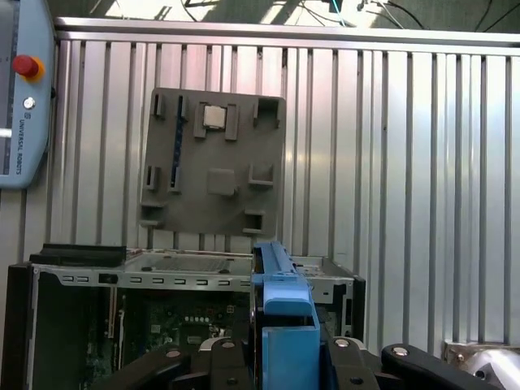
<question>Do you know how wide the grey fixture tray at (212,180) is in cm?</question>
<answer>20.5 cm</answer>
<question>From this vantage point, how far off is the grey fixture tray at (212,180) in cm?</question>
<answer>35.3 cm</answer>
